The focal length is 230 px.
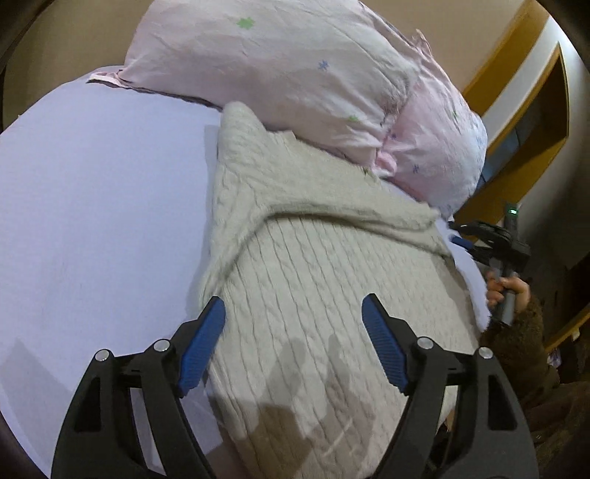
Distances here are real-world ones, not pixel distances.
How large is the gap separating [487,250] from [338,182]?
298mm

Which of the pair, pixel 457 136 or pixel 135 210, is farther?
pixel 457 136

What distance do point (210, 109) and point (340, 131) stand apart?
0.782 ft

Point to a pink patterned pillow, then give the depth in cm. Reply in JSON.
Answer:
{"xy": [295, 74], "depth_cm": 28.7}

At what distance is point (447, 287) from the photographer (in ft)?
1.086

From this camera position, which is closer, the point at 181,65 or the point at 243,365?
the point at 243,365

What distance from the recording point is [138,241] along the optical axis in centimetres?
12.6

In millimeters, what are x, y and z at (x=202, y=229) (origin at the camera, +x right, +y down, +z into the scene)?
(-67, -9, 159)

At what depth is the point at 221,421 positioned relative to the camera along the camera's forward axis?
8.8 centimetres

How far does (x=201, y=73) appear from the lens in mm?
251

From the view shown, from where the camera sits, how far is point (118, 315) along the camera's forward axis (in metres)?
0.094

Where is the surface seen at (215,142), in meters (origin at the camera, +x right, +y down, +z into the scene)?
(-0.088, -0.113, 0.232)

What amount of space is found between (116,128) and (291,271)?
23.3 centimetres

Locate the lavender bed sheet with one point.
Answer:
[96, 206]

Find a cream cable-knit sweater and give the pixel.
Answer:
(313, 280)

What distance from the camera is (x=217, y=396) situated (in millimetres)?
95

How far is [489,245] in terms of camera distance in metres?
0.295

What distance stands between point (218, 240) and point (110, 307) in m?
0.084

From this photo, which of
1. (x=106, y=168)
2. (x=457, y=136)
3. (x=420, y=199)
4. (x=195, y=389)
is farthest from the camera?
(x=420, y=199)

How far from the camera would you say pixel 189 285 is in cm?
13.0
